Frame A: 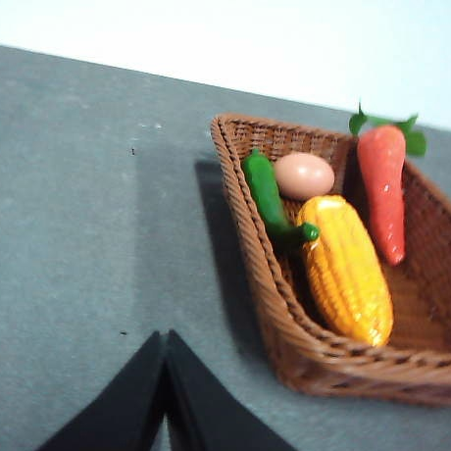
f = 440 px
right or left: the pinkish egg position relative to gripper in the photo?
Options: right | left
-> right
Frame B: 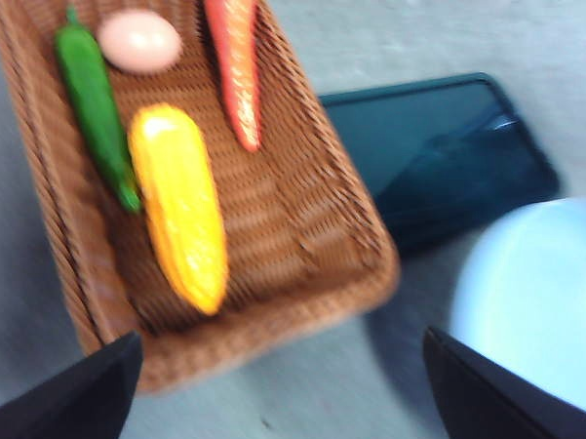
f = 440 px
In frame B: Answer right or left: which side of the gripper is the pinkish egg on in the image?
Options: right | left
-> left
